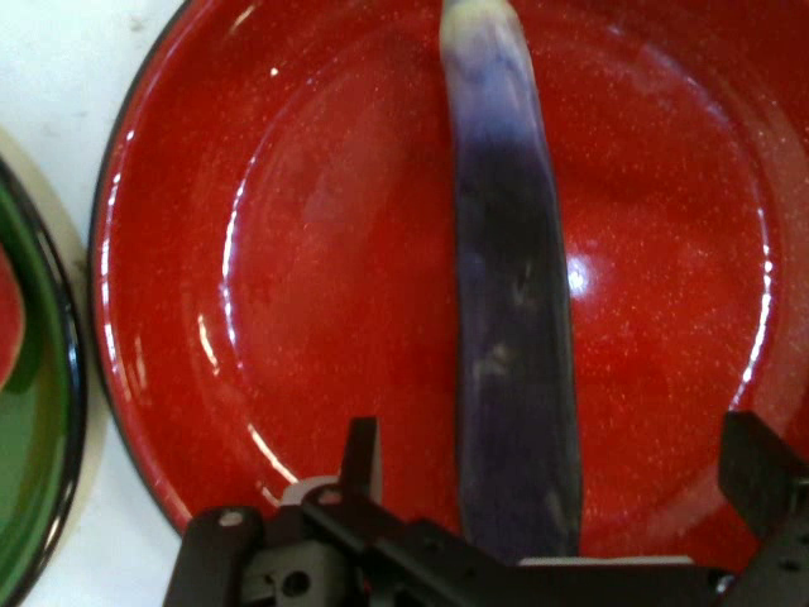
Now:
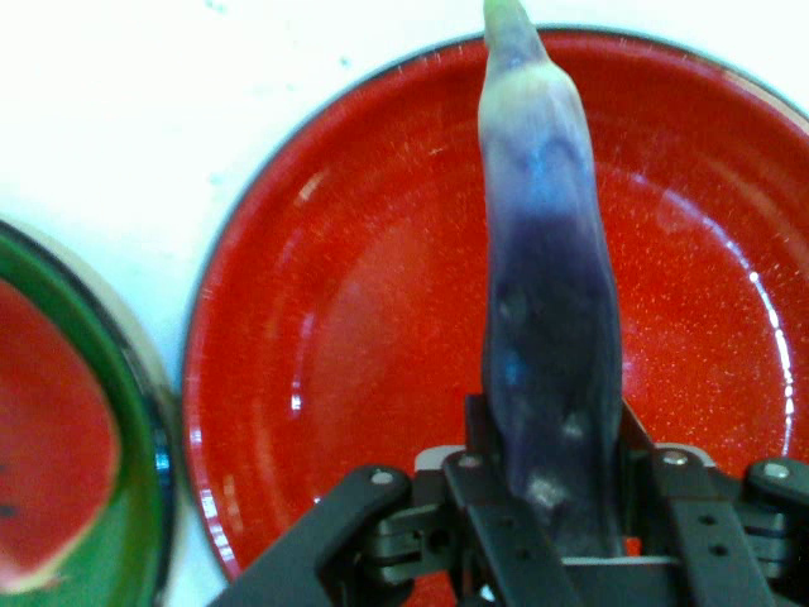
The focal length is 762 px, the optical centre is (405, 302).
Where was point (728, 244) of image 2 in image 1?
[710, 107]
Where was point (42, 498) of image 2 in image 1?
out of view
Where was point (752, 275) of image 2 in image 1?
[734, 142]
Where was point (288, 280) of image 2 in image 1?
[217, 141]
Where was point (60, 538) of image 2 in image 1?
out of view
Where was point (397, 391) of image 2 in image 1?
[341, 270]
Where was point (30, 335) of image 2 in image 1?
out of view
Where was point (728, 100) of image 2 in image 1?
out of view
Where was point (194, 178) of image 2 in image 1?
[110, 25]
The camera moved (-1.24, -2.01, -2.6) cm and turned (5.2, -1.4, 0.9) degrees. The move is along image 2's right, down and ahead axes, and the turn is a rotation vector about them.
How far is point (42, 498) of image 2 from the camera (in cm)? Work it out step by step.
Same point in image 1: out of view, so can't triangulate
Estimated depth ≈ 24.0 cm
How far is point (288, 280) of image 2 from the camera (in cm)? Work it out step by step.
Same point in image 1: (217, 141)
Lens distortion: small
Corrected for the turn = (217, 141) rotated by (-5.2, 1.4, -0.9) degrees = (237, 216)
Shift in y = 216 - 280 = -64 px
Pixels from centre = 216 - 302 = -86 px
Depth = (focal length * move down - pixels from centre * move ahead) / shift = (762 * (-2.01) - (-86) * (-2.6)) / (-64) = (-1531.62 - 223.6) / (-64) = -1755.22 / (-64) = 27.4 cm
